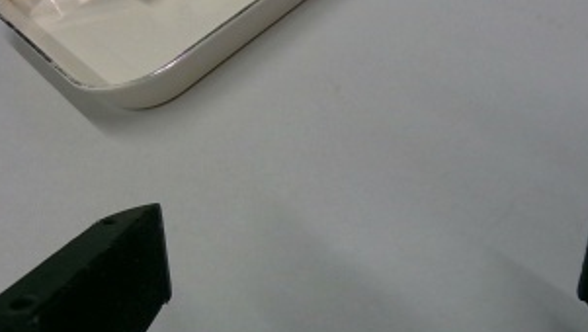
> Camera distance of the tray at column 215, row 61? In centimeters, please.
18.2
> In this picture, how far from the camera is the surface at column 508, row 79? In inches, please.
5.8
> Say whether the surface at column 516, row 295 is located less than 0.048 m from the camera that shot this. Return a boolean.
false
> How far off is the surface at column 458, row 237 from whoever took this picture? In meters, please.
0.117
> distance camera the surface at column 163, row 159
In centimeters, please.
16.3
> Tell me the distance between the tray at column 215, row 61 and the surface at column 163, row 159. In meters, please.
0.048
